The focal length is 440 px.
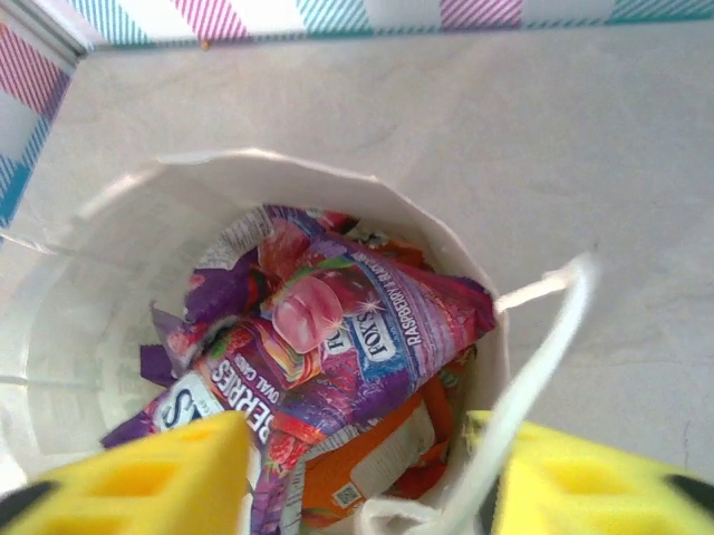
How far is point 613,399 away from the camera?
345 millimetres

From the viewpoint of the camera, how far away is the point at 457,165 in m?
0.444

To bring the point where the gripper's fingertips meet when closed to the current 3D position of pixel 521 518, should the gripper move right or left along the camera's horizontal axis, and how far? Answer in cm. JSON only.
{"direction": "right", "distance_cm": 2.4}

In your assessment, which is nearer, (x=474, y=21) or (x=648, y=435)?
(x=648, y=435)

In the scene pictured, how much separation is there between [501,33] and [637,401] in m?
0.391

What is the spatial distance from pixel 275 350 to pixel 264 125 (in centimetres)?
41.1

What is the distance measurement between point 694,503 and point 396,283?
0.129m

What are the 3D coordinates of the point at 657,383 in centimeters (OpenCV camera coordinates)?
(23.9, 9.0, 34.0)

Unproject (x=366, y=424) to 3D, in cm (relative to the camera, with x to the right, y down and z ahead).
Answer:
(0.6, 5.9, 16.7)

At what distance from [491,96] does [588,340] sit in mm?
263

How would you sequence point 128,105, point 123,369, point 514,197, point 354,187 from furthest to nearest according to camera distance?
point 128,105 → point 514,197 → point 123,369 → point 354,187

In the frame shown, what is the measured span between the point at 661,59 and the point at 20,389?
56.2 cm

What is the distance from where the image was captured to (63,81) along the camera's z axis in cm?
72.5

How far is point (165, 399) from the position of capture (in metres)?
0.216

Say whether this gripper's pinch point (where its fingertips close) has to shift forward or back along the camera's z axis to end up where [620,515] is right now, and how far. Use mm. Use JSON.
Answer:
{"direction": "back", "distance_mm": 37}

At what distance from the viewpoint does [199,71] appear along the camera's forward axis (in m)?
0.597

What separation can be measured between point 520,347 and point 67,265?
0.336m

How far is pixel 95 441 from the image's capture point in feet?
0.737

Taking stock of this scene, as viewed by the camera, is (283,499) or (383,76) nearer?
(283,499)

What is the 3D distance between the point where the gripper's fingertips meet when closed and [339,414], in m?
0.063

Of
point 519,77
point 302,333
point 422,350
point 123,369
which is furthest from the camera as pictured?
point 519,77

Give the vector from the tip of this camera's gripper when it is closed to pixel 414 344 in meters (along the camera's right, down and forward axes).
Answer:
(0.021, -0.008, 0.065)

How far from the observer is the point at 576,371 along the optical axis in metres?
0.358

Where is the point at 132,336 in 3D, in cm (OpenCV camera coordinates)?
(-13.6, 4.1, 26.9)

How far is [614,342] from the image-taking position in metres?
0.357

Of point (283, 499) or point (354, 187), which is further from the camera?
point (354, 187)

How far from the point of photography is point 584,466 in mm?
69
